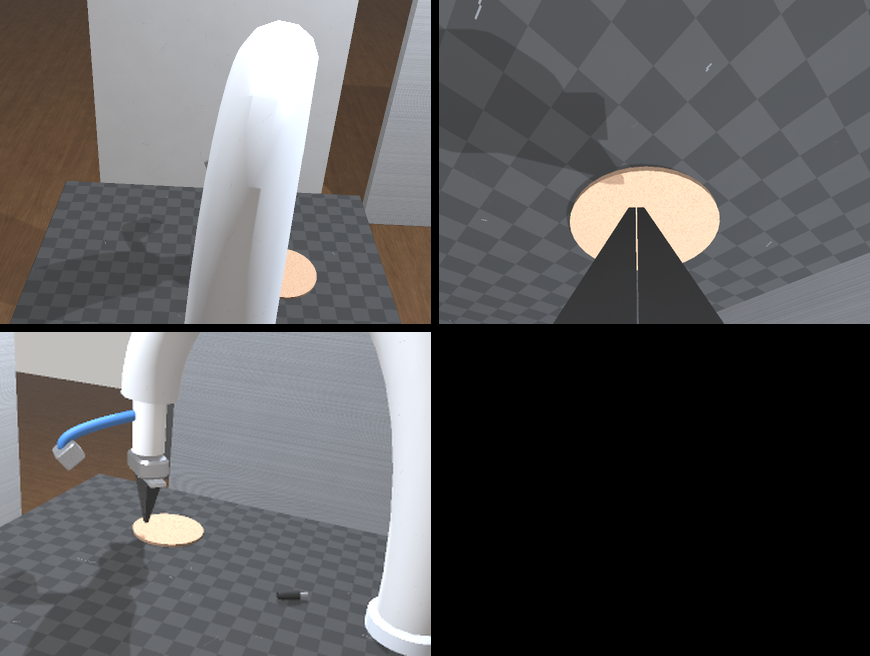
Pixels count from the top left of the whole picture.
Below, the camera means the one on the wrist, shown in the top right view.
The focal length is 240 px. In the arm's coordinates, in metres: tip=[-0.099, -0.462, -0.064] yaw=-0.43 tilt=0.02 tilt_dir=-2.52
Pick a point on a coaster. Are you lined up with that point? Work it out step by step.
Coaster: pixel (662, 199)
Where the gripper would land: (636, 190)
Gap right in the image ≈ 0.016 m
Gap up in the image ≈ -0.007 m
Image right, in the arm's axes = (cos(yaw), sin(yaw)) = (cos(-0.43), sin(-0.43)) = (0.909, -0.417)
Image up, in the arm's axes = (-sin(yaw), cos(yaw)) = (0.417, 0.909)
Move = gap right × image right + gap up × image up = 0.016 × (0.909, -0.417) + (-0.007) × (0.417, 0.909) = (0.012, -0.013) m
Goal = tip + move = (-0.099, -0.462) + (0.012, -0.013) = (-0.087, -0.475) m
Distance to move = √(0.012² + (-0.013)²) = 0.018 m
Lined up (within 0.02 m)? 0.018 < 0.02, so yes
